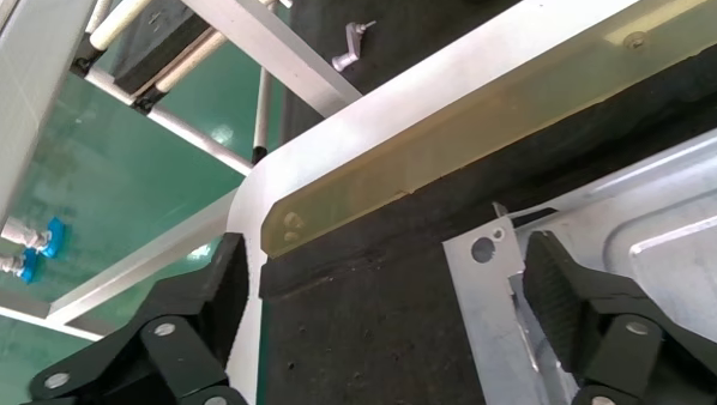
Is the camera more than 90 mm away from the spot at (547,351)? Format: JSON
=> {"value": true}
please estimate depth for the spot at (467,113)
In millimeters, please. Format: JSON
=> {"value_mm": 266}
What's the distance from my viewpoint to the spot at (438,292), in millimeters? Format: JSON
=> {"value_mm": 230}
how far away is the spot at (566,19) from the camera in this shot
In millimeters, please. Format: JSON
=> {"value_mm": 294}
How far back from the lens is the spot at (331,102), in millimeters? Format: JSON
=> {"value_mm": 480}
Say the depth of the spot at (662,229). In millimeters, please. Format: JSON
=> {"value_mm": 182}
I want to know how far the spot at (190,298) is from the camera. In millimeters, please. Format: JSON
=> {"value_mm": 126}
